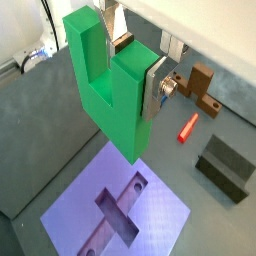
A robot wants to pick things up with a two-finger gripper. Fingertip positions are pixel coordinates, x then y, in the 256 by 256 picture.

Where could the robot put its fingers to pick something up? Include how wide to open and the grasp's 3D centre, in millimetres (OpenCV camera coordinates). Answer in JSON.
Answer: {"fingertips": [[182, 124], [194, 133]], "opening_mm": 42, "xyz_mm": [204, -1, 501]}

